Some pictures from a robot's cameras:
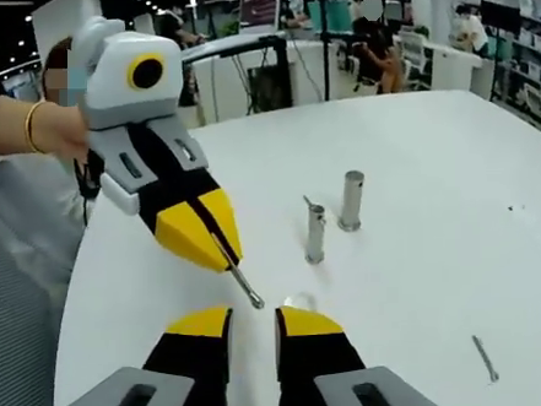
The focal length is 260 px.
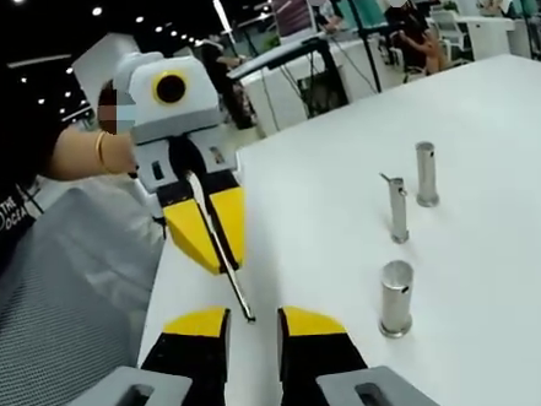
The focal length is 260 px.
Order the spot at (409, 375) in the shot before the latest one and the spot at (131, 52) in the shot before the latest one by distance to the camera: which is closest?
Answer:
spot at (131, 52) in the shot before the latest one
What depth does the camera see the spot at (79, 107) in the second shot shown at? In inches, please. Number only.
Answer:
138.5
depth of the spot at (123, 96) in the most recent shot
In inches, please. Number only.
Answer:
7.0
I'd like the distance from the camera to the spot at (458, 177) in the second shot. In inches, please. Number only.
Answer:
9.8
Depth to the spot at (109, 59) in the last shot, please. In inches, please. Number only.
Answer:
120.1
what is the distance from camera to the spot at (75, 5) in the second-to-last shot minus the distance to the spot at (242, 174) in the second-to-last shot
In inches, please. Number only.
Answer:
70.6
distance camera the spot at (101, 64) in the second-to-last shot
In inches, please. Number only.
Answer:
4.7
